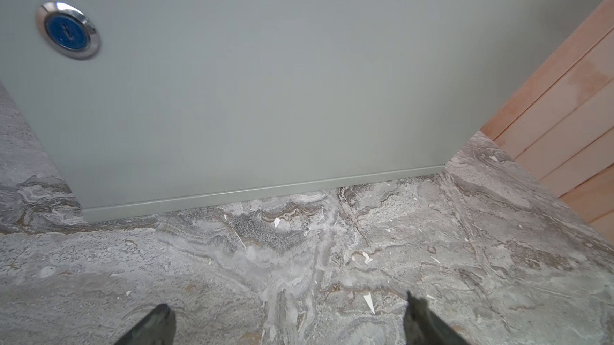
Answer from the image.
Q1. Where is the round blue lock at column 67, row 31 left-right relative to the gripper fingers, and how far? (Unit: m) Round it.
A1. Roughly 0.12 m left.

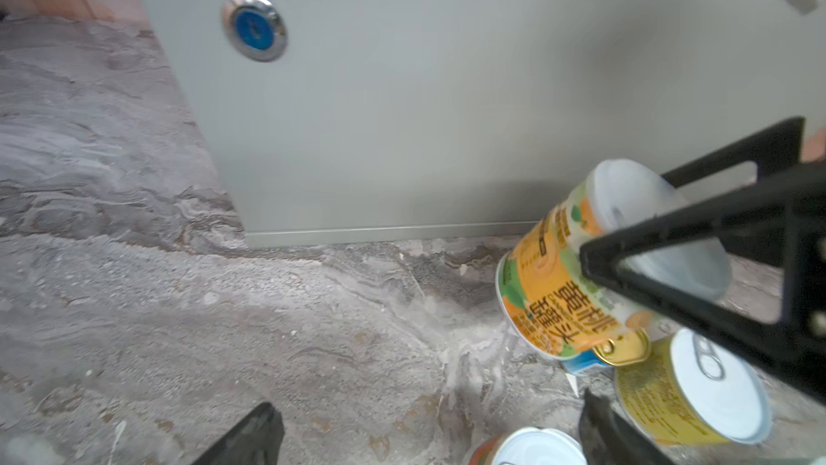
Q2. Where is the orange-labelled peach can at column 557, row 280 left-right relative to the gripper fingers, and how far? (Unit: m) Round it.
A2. Roughly 0.07 m right.

